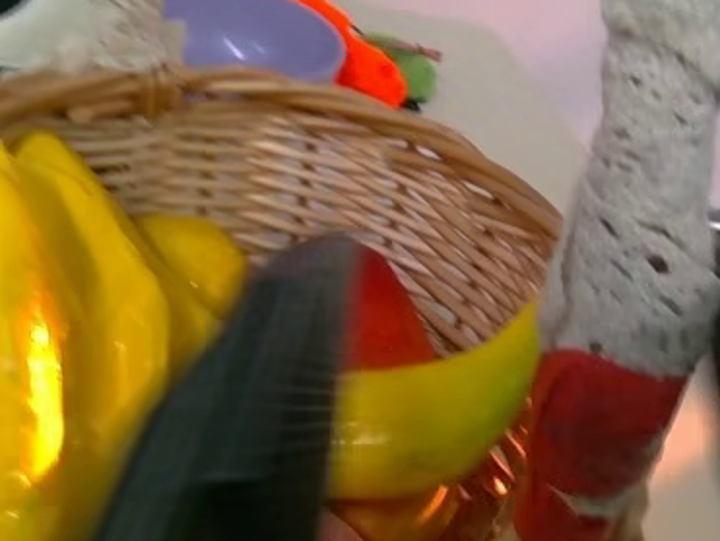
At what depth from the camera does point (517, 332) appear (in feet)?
0.678

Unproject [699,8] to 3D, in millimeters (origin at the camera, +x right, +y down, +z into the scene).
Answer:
(41, -32, 87)

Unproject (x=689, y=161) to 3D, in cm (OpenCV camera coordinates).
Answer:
(4.0, -1.3, 8.9)

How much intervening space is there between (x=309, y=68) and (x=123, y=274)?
26.0 centimetres

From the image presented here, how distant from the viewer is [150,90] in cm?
24.1

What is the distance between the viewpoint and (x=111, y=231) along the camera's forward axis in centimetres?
18.1

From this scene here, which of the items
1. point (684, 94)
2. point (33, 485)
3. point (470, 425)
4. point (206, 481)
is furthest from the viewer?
point (470, 425)

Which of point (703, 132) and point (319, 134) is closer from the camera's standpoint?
point (703, 132)

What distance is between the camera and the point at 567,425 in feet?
0.328

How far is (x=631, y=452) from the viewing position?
100 millimetres

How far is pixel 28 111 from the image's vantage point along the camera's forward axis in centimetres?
22.3

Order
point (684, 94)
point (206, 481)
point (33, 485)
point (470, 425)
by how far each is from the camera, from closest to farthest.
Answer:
point (206, 481) < point (684, 94) < point (33, 485) < point (470, 425)

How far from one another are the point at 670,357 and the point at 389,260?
0.593ft

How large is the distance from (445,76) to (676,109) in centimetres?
51.1

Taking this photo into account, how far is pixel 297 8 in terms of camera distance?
42.2cm

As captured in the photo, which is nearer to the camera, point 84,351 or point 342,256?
point 342,256

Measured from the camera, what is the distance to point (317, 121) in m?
0.263

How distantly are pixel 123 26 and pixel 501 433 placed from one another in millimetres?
164

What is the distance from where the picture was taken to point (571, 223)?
98 millimetres

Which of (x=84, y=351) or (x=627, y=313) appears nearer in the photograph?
(x=627, y=313)

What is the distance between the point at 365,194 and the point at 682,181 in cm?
18.4

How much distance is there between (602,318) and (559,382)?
11 millimetres

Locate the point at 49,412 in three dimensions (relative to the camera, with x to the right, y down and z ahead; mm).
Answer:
(-55, 25, 143)
